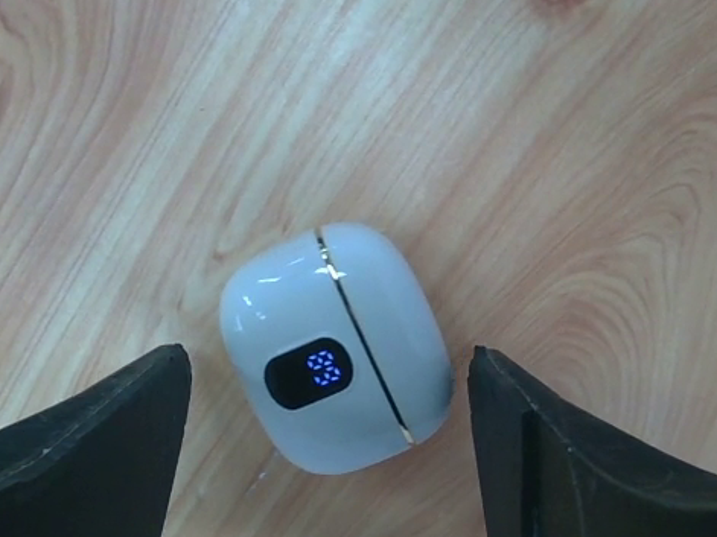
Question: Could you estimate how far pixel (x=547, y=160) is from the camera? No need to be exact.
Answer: 15 cm.

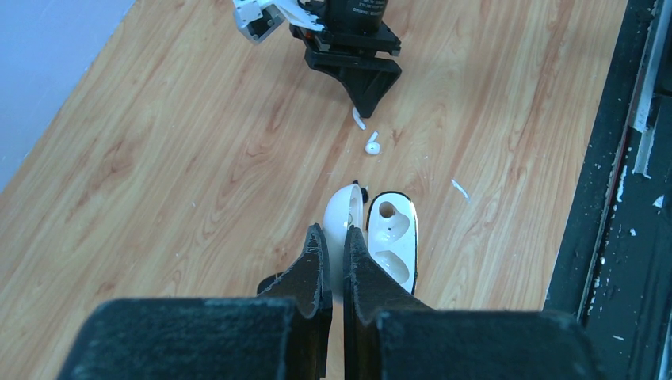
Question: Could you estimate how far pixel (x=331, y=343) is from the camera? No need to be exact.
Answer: 5 cm.

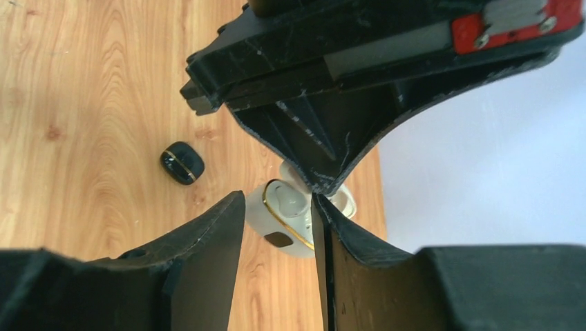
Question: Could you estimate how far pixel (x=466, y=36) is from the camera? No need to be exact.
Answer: 6 cm.

